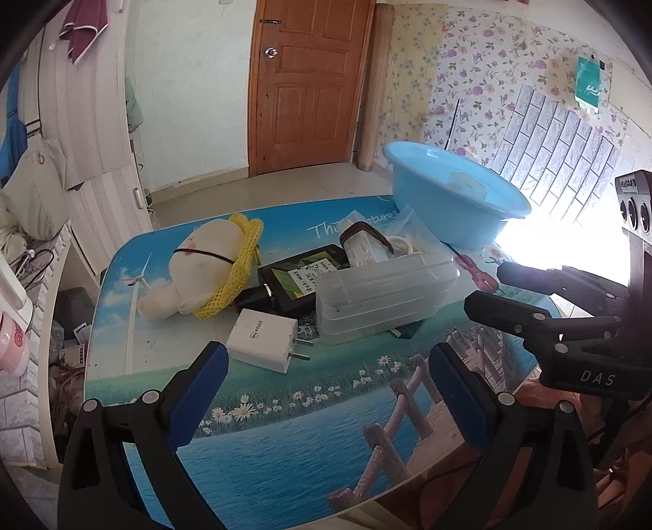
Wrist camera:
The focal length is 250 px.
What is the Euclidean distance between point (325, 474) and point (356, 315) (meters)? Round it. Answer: 0.11 meters.
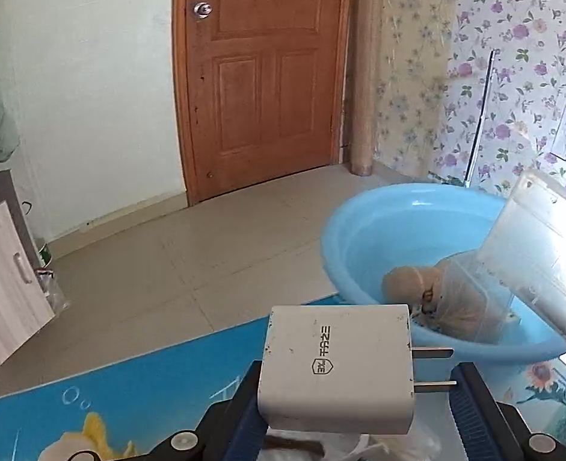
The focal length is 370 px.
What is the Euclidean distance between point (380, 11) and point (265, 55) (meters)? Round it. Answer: 0.60 meters.
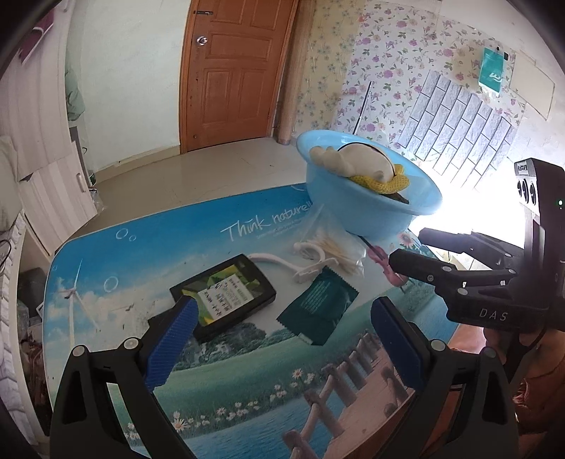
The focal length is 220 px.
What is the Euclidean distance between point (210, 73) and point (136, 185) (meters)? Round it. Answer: 0.93 meters.
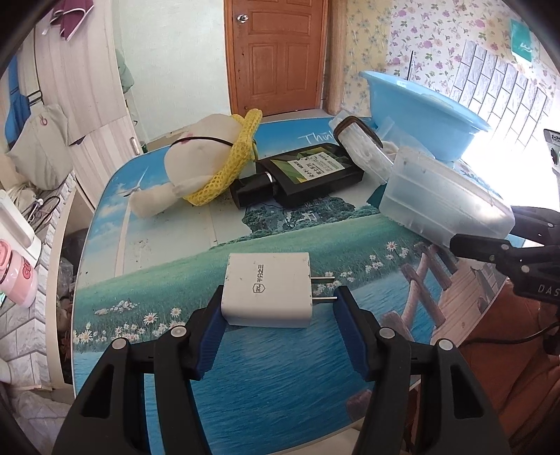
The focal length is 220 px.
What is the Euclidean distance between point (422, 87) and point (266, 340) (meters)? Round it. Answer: 0.53 meters.
